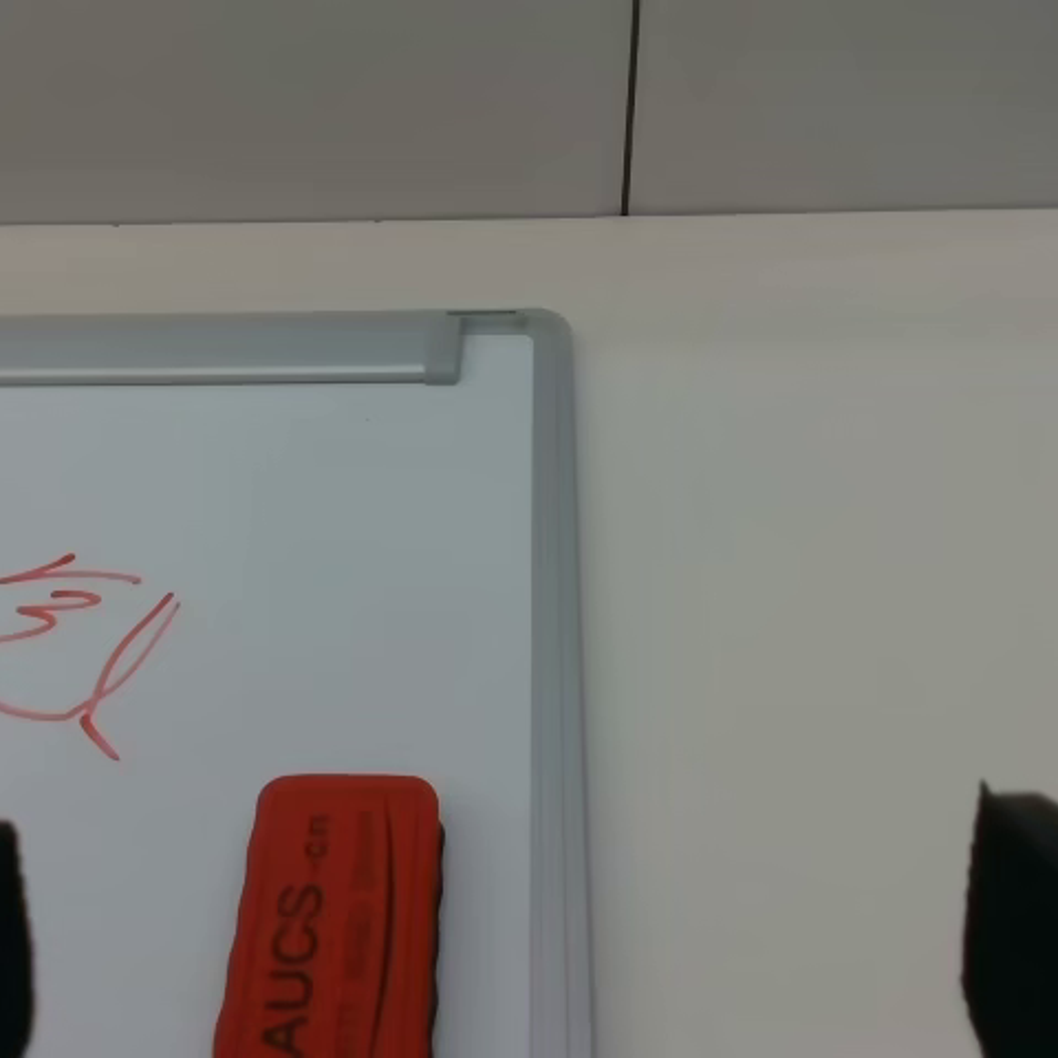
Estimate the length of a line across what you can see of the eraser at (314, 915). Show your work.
True span ~ 5.7 cm
Endpoints: (238, 912), (436, 922)
Span in pixels = sqrt((436 - 238)**2 + (922 - 912)**2) = 198 px
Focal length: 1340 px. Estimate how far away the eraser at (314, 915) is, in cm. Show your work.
Depth = focal length * true span / span in pixels = 1340 * 5.7 / 198 = 38.6 cm
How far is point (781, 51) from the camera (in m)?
0.63
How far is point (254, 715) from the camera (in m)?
0.47
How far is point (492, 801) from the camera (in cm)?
43.5
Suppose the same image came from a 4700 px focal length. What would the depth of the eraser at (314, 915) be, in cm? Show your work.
Depth = focal length * true span / span in pixels = 4700 * 5.7 / 198 = 135.3 cm
